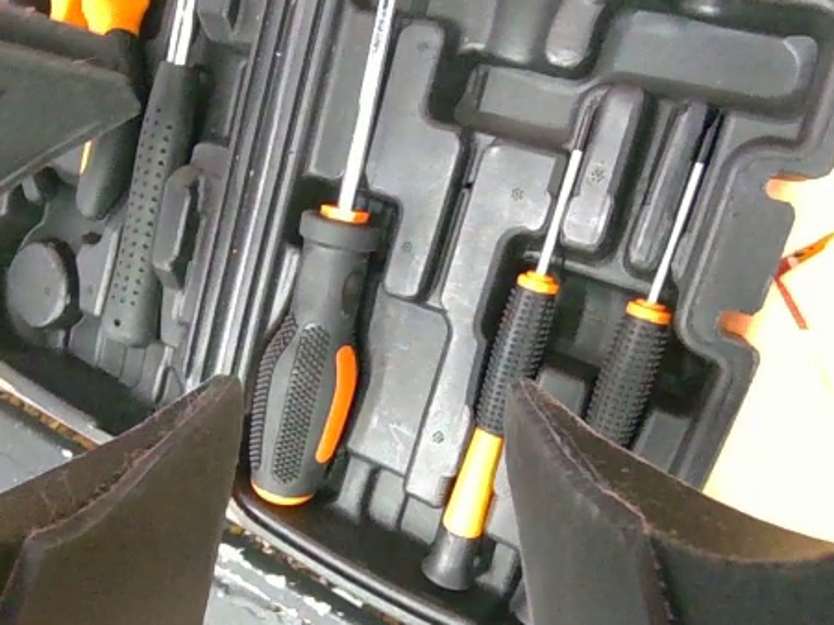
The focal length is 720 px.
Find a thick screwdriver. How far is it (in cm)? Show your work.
Pixel: (171, 115)
Edge pixels: (149, 102), (194, 111)
Size in pixels = √((194 - 149)² + (111 - 102)²) = 46 px
Physical size ≈ 1.7 cm
Distance = focal length × physical size / size in pixels = 720 × 1.7 / 46 = 26.6 cm
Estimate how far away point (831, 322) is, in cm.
18.2
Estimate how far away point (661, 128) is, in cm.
18.5
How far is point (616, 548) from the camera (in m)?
0.075
